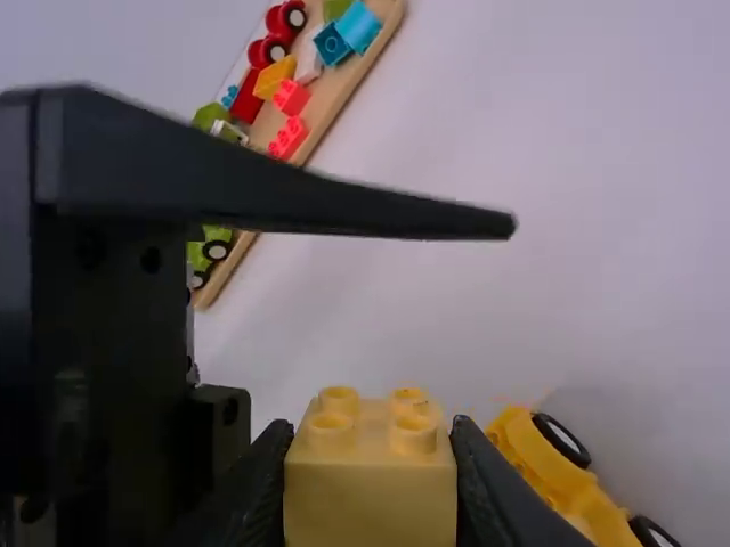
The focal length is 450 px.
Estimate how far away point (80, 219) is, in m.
0.080
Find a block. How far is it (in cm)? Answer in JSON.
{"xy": [368, 464], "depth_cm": 7.9}
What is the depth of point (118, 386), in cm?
9.2
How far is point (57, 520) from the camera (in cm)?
9.0
